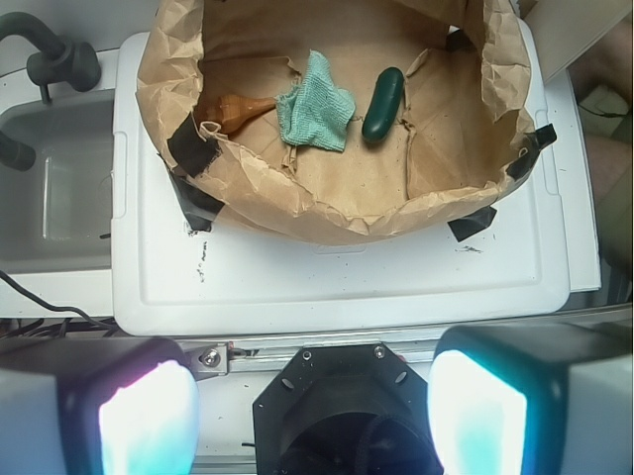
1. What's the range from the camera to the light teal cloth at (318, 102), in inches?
About 10.8 inches.
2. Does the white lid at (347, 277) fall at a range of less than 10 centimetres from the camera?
No.
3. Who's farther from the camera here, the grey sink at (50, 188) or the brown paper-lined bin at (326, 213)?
The grey sink.
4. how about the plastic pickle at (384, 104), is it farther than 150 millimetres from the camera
Yes.
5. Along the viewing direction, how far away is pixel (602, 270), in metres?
About 0.292 metres.
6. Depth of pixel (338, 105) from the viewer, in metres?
About 0.265 metres.
